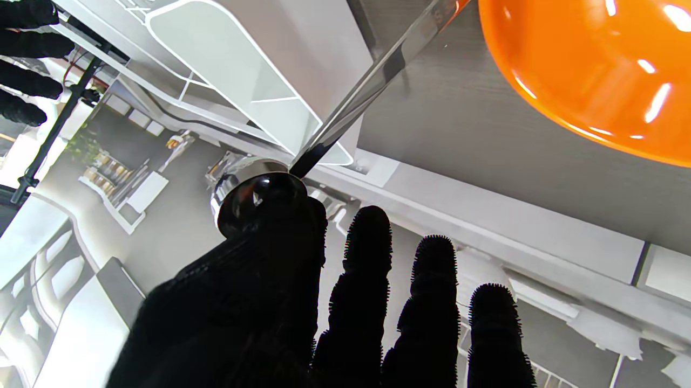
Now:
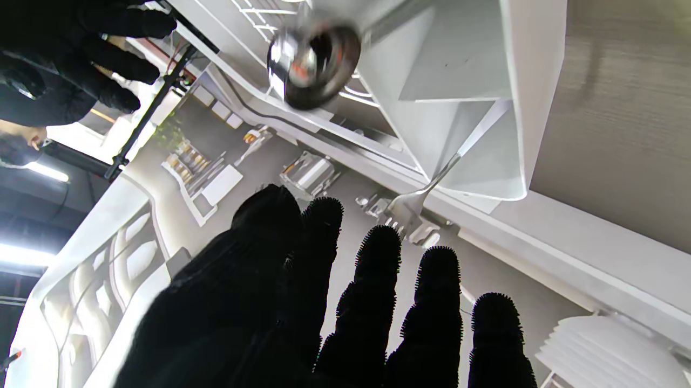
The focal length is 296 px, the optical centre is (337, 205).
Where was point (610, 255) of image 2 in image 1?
[464, 206]
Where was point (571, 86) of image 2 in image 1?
[396, 83]
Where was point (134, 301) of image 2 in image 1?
[66, 318]
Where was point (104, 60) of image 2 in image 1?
[6, 79]
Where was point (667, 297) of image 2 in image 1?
[499, 230]
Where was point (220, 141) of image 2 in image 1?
[141, 149]
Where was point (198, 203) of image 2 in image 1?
[125, 213]
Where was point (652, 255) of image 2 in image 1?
[489, 202]
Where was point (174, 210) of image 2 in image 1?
[98, 223]
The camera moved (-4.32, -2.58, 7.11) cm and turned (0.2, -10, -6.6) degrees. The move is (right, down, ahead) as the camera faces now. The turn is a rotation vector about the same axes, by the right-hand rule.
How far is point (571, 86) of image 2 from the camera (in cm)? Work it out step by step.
Same point in image 1: (396, 83)
Lens distortion: small
Without the rotation = (396, 83) rotated by (-0.2, 10, 6.6) degrees = (467, 88)
Shift in x = 467 - 571 = -104 px
Pixels from centre = 467 - 337 = 130 px
Depth = (focal length × move right - pixels from centre × move ahead) / shift = (296 × (-4.32) - 130 × 7.11) / (-104) = (-1278.72 - 924.3) / (-104) = -2203.02 / (-104) = 21.2 cm
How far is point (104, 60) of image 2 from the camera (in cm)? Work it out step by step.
Same point in image 1: (6, 79)
Lens distortion: too large to triangulate
Estimated depth ≈ 25.6 cm
